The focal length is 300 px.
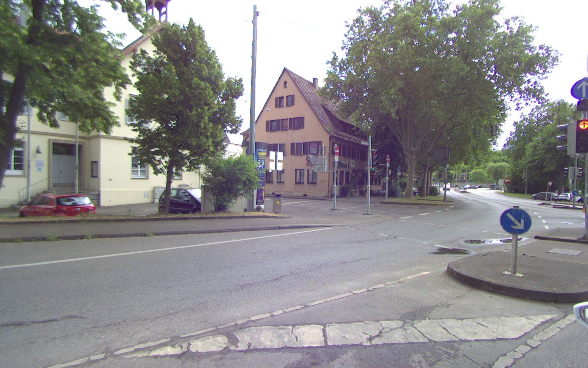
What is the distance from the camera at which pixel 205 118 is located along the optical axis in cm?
1004

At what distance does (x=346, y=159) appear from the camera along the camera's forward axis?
36.5m

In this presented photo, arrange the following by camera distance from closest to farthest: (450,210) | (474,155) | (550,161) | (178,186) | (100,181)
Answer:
(450,210)
(100,181)
(178,186)
(474,155)
(550,161)

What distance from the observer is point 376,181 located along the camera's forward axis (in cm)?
4606

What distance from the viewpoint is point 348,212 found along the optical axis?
1606cm

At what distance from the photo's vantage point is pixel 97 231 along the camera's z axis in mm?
7635

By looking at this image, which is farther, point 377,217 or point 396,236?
point 377,217

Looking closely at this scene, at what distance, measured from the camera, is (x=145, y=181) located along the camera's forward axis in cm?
2259

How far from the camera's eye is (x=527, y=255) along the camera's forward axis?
19.7 ft

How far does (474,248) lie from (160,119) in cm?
1088

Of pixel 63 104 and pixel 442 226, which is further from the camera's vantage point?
pixel 63 104

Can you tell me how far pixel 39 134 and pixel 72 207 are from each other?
37.5 feet

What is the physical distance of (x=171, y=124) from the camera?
461 inches

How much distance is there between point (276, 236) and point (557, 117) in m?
73.2

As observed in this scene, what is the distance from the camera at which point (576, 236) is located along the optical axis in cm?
887

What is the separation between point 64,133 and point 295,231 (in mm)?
20077

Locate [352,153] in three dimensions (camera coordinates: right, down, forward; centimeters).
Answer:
(711, -400, 3819)

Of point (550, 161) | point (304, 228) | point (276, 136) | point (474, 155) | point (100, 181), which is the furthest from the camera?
point (550, 161)

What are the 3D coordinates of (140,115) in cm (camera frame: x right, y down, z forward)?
(-560, -243, 1084)

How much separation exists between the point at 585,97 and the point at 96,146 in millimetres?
25071

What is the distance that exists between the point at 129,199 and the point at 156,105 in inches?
524

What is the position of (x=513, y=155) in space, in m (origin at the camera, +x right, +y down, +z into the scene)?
(53.37, -7.19, 74.15)

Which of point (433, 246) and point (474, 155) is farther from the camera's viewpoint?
point (474, 155)
